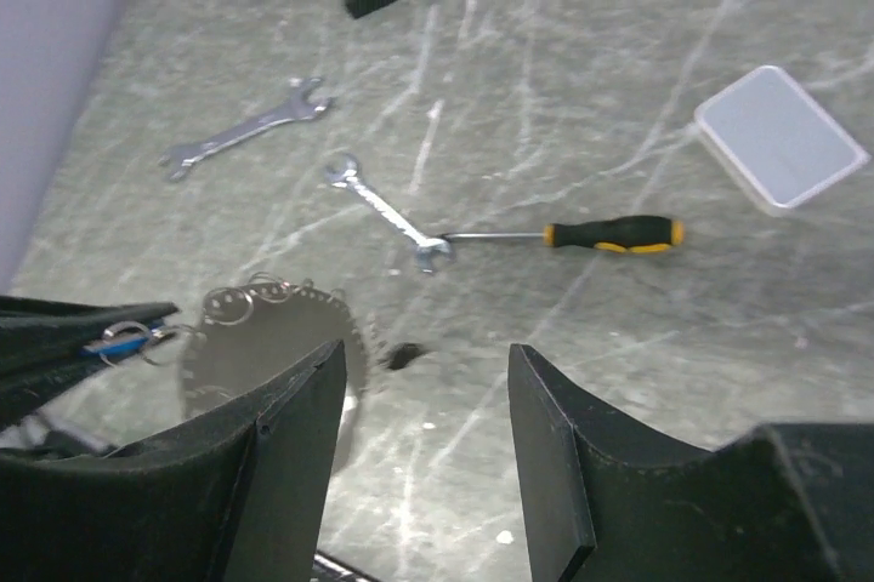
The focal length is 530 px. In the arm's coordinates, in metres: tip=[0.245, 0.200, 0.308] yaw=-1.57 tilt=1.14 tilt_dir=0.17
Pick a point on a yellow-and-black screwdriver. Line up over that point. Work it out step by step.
Yellow-and-black screwdriver: at (643, 233)
Where the gripper would land: (572, 395)
Gap right in the picture: about 0.064 m
Gap up in the picture: about 0.119 m
Picture right, in the arm's axes = (cos(yaw), sin(yaw)) = (cos(-1.57), sin(-1.57)) = (0.001, -1.000)
Picture up, in the arm's axes = (-sin(yaw), cos(yaw)) = (1.000, 0.001)
Move = gap right * picture right + gap up * picture up = 0.064 * (0.001, -1.000) + 0.119 * (1.000, 0.001) = (0.119, -0.064) m
Goal = tip + move = (0.245, 0.200) + (0.119, -0.064) = (0.364, 0.136) m
Length of the move = sqrt(0.119^2 + (-0.064)^2) = 0.135 m
Lined up before the move (within 0.02 m)? 0.135 >= 0.02, so no
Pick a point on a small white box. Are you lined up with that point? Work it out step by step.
Small white box: at (787, 150)
Where the gripper would land: (572, 395)
Gap right in the picture: about 0.169 m
Gap up in the picture: about 0.173 m
Picture right, in the arm's axes = (cos(yaw), sin(yaw)) = (cos(-1.57), sin(-1.57)) = (0.001, -1.000)
Picture up, in the arm's axes = (-sin(yaw), cos(yaw)) = (1.000, 0.001)
Move = gap right * picture right + gap up * picture up = 0.169 * (0.001, -1.000) + 0.173 * (1.000, 0.001) = (0.173, -0.169) m
Goal = tip + move = (0.245, 0.200) + (0.173, -0.169) = (0.418, 0.031) m
Length of the move = sqrt(0.173^2 + (-0.169)^2) = 0.242 m
Lined up (within 0.02 m)? 0.242 >= 0.02, so no
